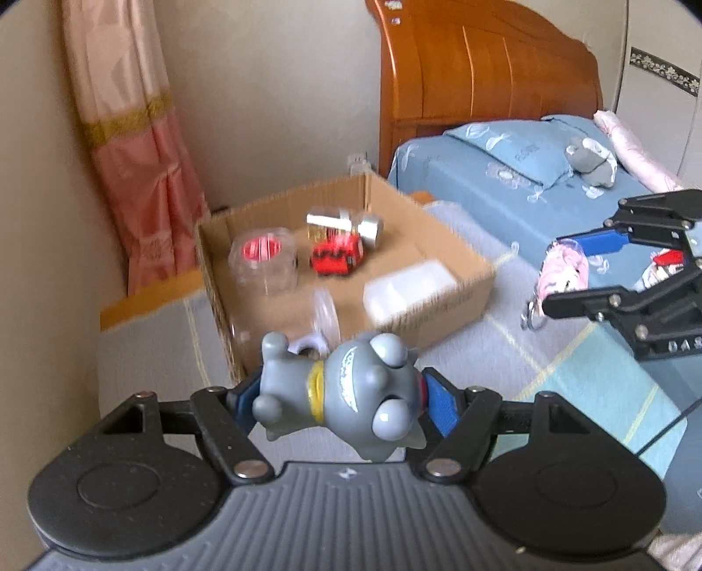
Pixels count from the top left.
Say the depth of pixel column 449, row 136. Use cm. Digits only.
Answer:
105.1
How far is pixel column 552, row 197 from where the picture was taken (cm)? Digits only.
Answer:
77.7
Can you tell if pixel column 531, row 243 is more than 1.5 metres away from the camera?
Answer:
no
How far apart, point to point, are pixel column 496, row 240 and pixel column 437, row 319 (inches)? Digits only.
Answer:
9.6
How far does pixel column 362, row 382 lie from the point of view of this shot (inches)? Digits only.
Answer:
4.3
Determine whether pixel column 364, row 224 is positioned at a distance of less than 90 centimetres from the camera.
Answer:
yes
